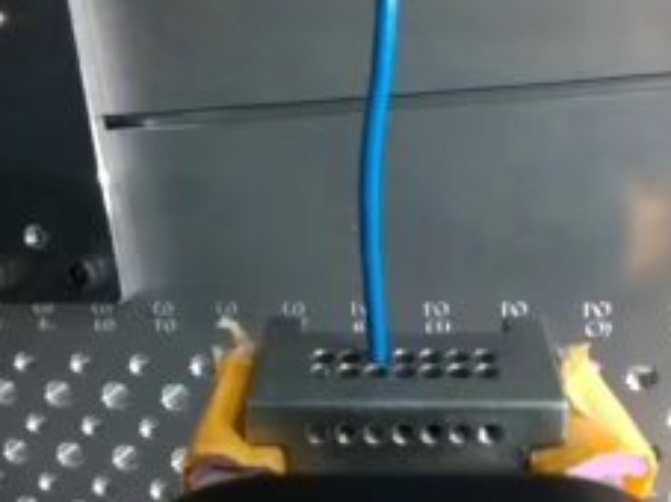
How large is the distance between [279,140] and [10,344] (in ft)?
0.366

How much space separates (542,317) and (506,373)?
0.100m

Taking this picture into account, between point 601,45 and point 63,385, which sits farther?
point 63,385

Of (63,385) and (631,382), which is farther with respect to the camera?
(63,385)

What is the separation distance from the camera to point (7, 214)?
259 millimetres

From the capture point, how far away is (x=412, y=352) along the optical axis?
0.125 metres

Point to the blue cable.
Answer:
(379, 143)

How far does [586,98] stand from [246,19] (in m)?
0.085

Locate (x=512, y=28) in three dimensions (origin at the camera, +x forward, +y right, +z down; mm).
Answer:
(201, 40, -51)

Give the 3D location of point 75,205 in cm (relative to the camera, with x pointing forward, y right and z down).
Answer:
(25.0, -7.1, -1.3)

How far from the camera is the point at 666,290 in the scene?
0.666 feet

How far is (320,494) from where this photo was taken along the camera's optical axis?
0.090 m

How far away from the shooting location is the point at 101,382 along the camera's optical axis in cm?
26.8

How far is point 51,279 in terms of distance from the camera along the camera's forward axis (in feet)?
0.844

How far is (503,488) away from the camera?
89 millimetres

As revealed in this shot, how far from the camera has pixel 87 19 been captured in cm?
23.8

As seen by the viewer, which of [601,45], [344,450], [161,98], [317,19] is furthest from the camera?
[161,98]

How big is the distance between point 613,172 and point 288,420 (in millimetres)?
117
